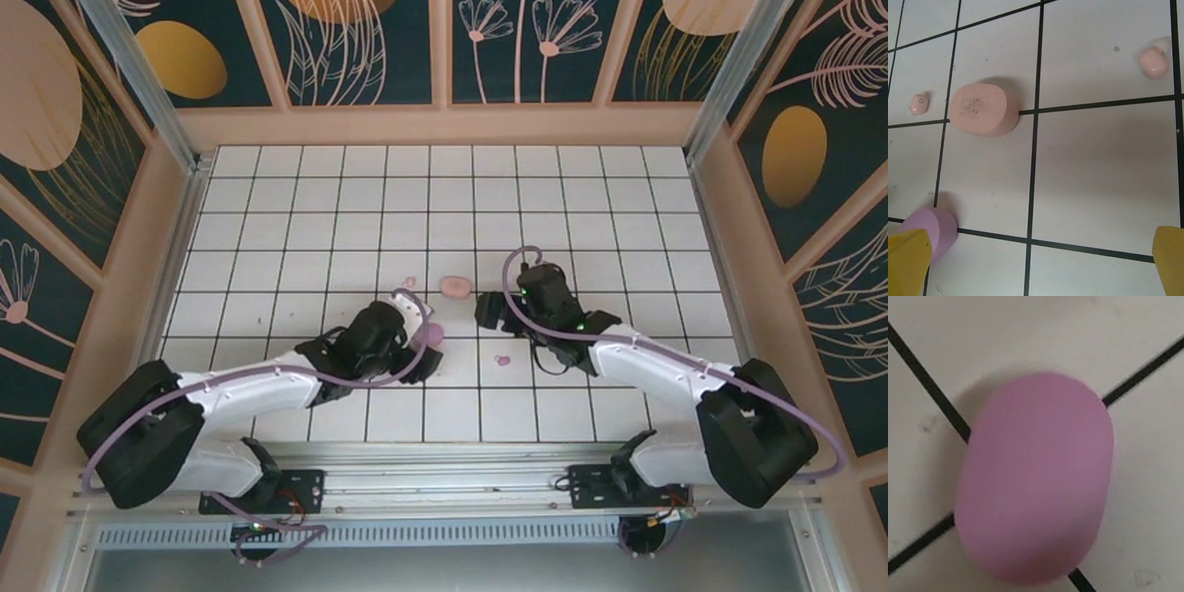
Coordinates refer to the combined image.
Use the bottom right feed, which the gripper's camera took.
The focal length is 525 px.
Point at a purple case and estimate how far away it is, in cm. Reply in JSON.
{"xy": [1035, 474], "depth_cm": 14.4}
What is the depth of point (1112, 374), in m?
0.179
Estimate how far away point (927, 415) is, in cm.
17.1
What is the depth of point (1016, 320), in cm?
18.5
